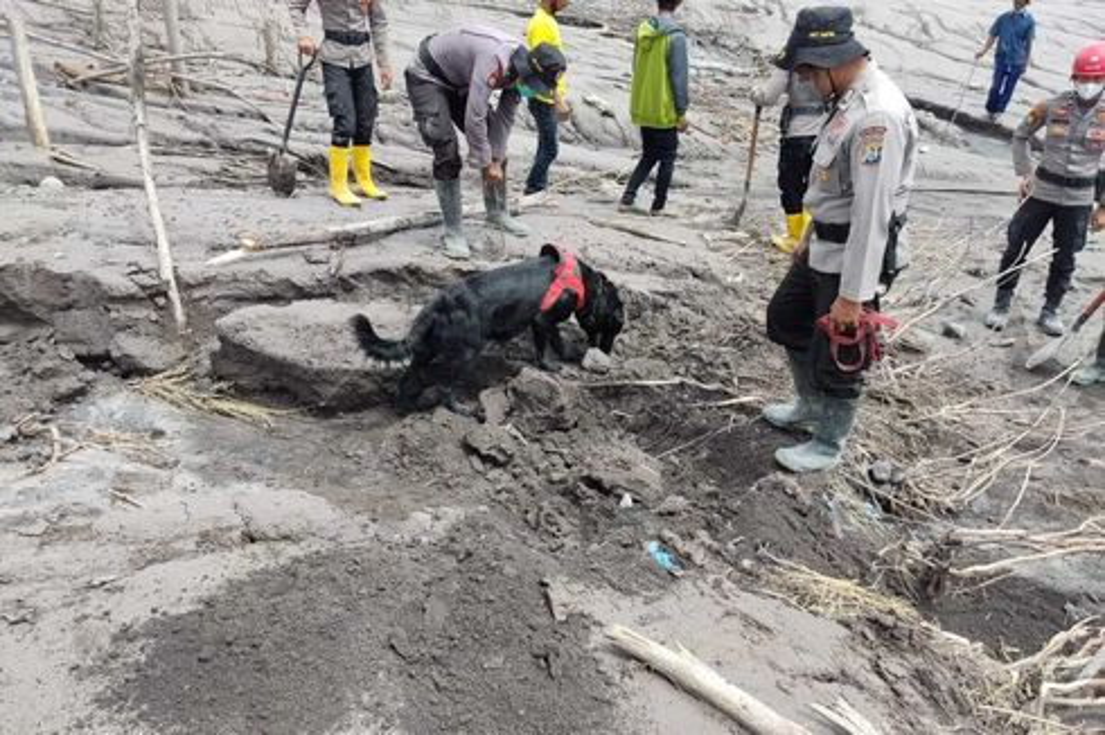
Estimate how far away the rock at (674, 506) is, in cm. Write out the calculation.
Edges: (656, 506), (689, 506)
Physical size ≈ 15.3 cm
Apparent size = 689 − 656 = 33 px
Focal length ≈ 840 px
Distance = focal length × physical size / apparent size = 840 × 15.3 / 33 = 389.5 cm
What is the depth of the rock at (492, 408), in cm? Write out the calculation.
Edges: (494, 387), (494, 425)
Physical size ≈ 21.2 cm
Apparent size = 425 − 387 = 38 px
Distance = focal length × physical size / apparent size = 840 × 21.2 / 38 = 468.6 cm
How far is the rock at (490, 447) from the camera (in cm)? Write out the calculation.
Edges: (464, 444), (516, 444)
Physical size ≈ 25.7 cm
Apparent size = 516 − 464 = 52 px
Distance = focal length × physical size / apparent size = 840 × 25.7 / 52 = 415.2 cm
